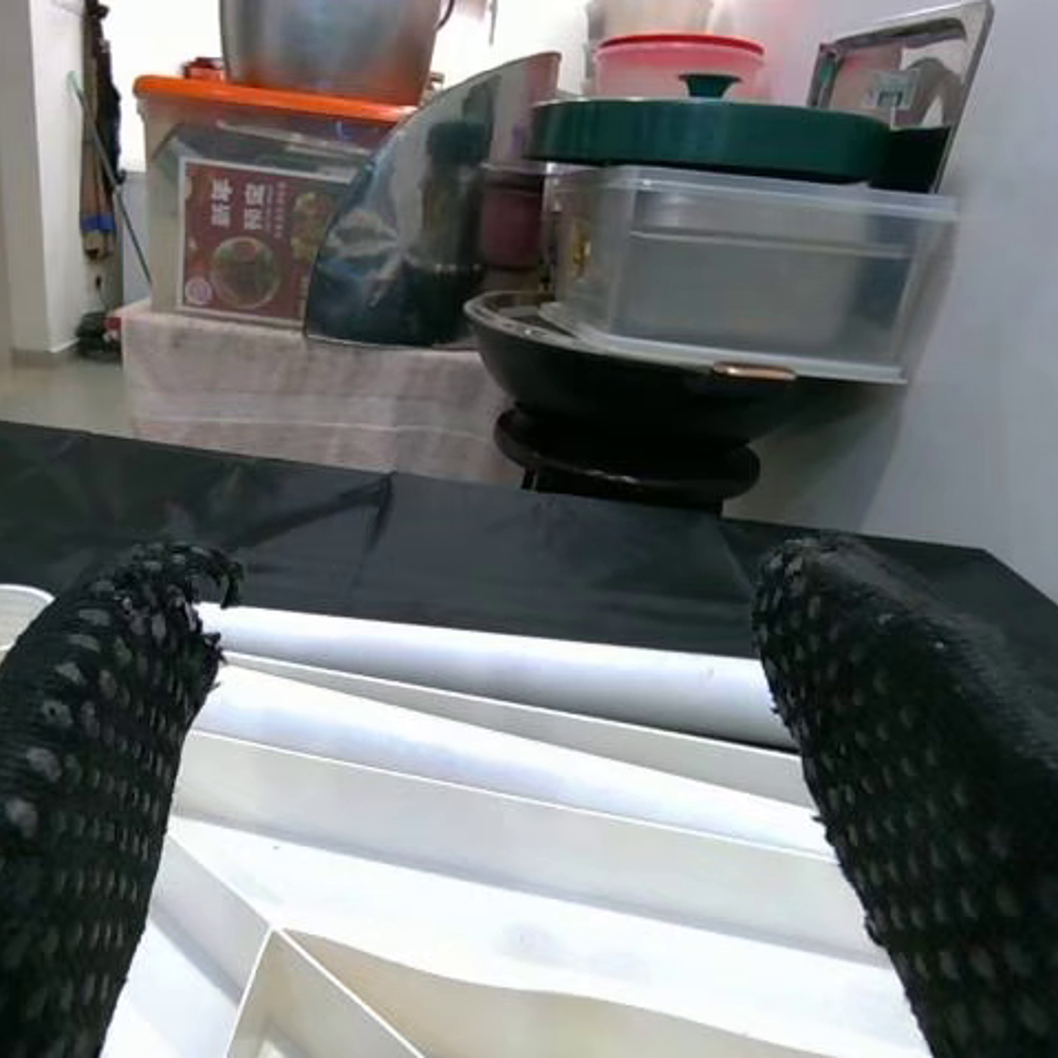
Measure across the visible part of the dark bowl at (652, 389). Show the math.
True size ~ 28.5 cm
Edge pixels: (478, 336), (775, 427)
Size in pixels = sqrt((775 - 478)**2 + (427 - 336)**2) = 311 px
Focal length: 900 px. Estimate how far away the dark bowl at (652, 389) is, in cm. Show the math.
Distance = focal length * true size / size in pixels = 900 * 28.5 / 311 = 82.5 cm
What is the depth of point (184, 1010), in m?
0.236
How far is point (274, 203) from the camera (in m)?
1.071
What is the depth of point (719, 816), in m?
0.290
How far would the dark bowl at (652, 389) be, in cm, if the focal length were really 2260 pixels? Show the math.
Distance = focal length * true size / size in pixels = 2260 * 28.5 / 311 = 207.1 cm
